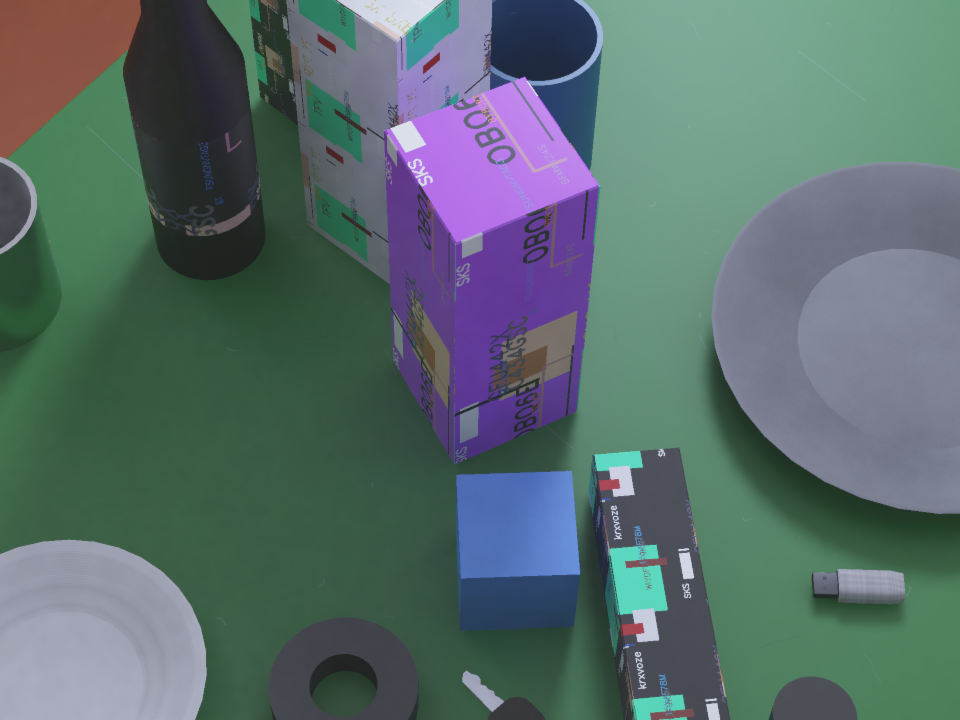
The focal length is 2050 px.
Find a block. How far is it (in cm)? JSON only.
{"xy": [516, 550], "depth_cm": 95.9}
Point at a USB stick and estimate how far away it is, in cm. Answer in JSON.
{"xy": [860, 586], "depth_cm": 100.2}
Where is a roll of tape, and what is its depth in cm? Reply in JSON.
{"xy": [339, 654], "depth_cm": 96.8}
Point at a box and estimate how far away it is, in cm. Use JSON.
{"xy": [489, 266], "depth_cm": 91.6}
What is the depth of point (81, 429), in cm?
105.6
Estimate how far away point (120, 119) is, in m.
1.170
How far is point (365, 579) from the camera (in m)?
1.011
